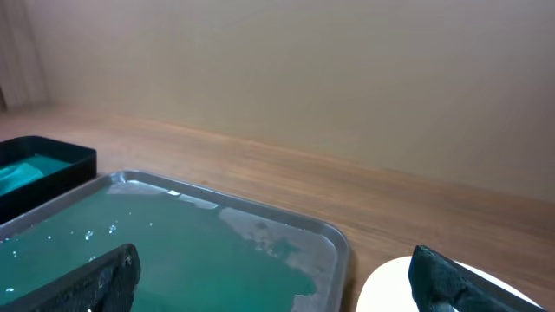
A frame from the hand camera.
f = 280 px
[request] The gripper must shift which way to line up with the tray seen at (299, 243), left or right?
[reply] right
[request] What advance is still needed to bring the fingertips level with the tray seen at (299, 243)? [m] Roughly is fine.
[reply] 0.21
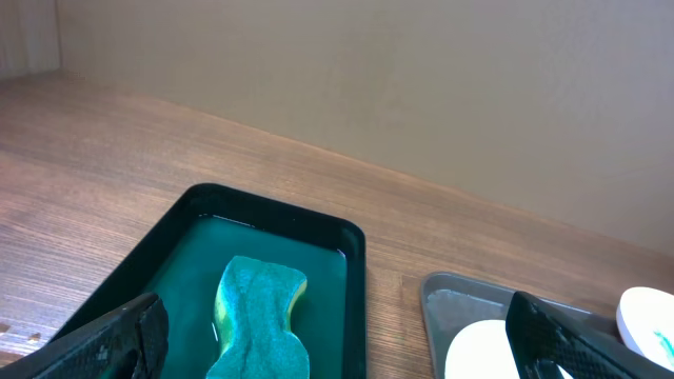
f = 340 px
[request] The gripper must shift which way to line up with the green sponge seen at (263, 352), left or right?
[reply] left
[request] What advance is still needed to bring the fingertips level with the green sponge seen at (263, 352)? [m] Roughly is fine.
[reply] 0.08
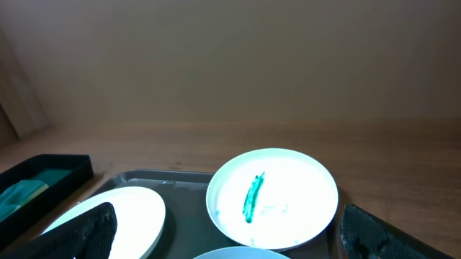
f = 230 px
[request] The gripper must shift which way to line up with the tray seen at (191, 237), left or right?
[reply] left
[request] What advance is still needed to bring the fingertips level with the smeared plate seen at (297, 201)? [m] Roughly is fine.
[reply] 0.19
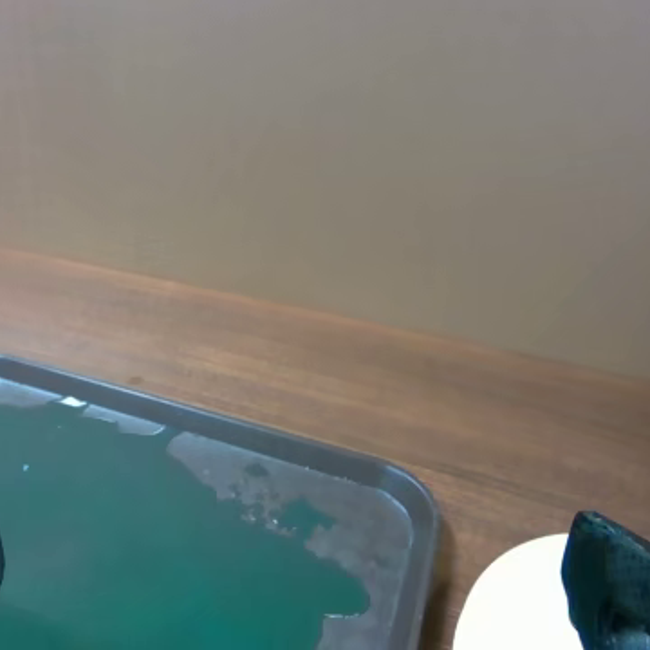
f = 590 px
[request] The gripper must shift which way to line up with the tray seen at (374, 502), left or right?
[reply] right
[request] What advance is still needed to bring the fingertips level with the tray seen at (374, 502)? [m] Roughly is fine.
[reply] 0.22
